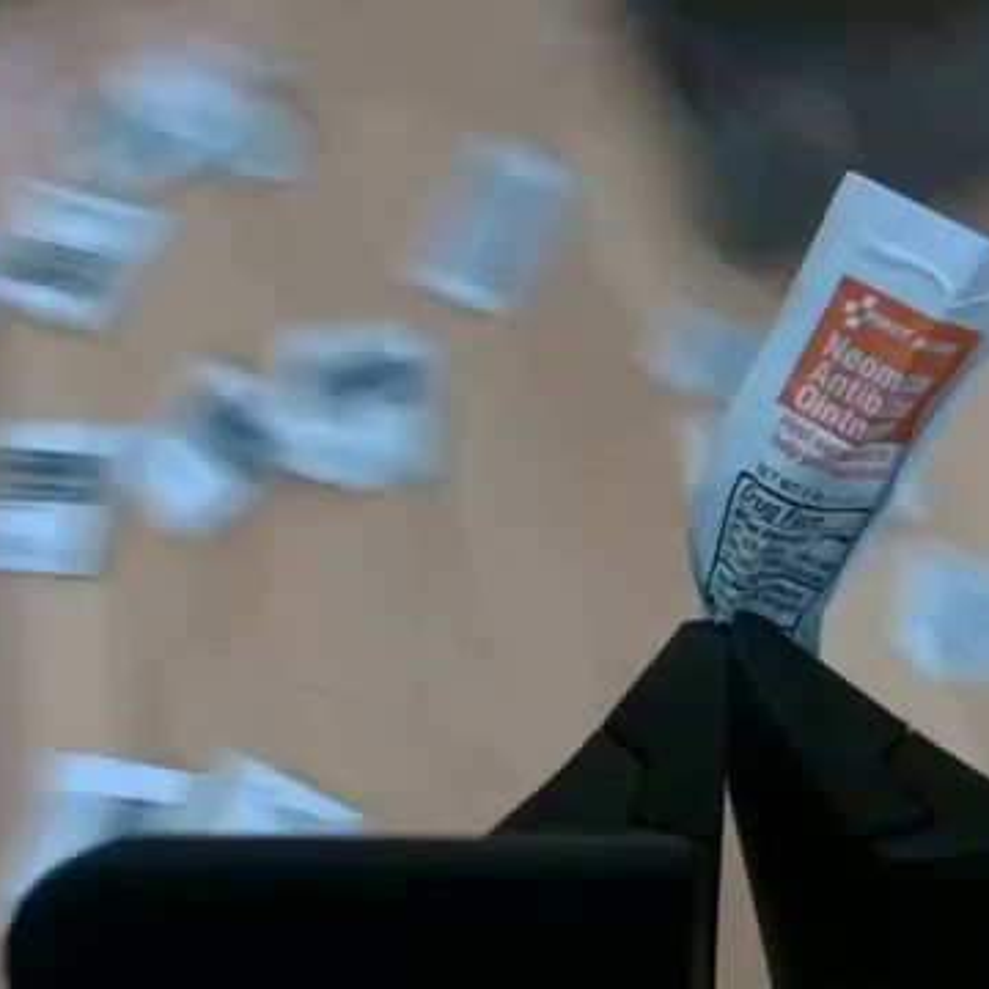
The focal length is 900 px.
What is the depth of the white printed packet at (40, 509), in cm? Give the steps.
Physical span ≈ 5.5 cm
Opposite edges: (29, 571), (57, 423)
Span in pixels = sqrt((57 - 29)^2 + (571 - 423)^2) = 151 px
Distance = focal length * physical span / span in pixels = 900 * 5.5 / 151 = 32.8 cm
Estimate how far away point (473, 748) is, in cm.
26.1
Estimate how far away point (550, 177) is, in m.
0.32
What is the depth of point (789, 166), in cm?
30.4
